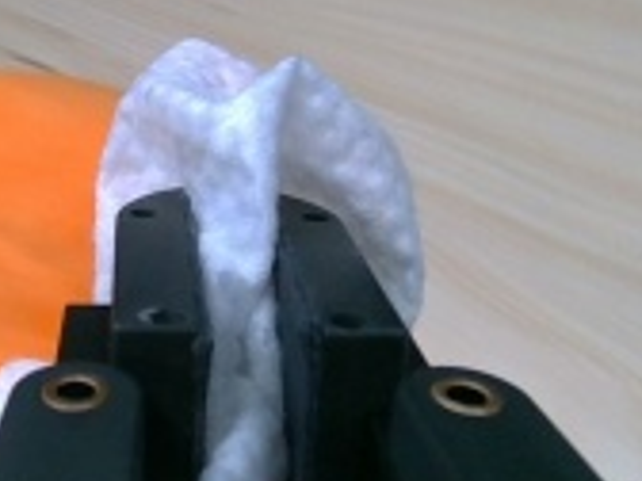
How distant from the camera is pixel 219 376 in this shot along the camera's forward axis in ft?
0.29

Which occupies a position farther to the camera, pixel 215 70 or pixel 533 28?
pixel 533 28

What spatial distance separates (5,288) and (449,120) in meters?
0.21

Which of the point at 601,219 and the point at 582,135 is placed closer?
the point at 601,219

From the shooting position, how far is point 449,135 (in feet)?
0.95

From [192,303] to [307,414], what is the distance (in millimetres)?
15

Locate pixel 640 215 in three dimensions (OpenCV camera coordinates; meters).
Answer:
(0.084, -0.007, 0.250)

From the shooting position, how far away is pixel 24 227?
0.12 meters

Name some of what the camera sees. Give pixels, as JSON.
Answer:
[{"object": "white wipe", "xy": [284, 146]}]

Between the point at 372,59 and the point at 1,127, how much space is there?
21.7 centimetres

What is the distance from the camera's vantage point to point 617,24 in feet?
1.07

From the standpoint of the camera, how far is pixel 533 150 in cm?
27.8

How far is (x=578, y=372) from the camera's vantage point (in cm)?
21.3

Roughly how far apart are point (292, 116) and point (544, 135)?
0.616ft

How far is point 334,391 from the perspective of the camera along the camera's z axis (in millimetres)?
77

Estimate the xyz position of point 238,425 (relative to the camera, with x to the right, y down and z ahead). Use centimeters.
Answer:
(-0.8, 1.9, 8.5)

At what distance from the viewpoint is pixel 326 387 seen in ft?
0.25
